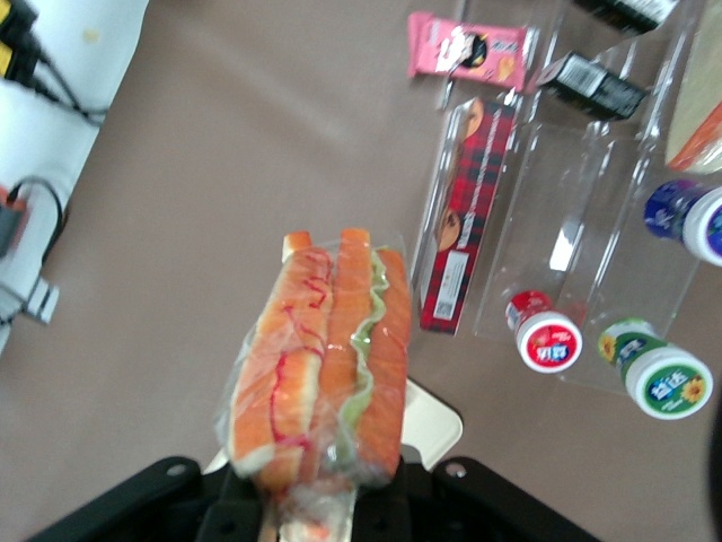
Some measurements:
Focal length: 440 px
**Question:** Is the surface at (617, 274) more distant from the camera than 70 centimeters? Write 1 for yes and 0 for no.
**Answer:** 0

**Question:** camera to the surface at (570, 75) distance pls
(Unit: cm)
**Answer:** 35.3 centimeters

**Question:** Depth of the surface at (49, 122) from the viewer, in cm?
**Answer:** 55.6 centimeters

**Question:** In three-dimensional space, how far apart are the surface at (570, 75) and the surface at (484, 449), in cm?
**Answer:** 50.7 centimeters

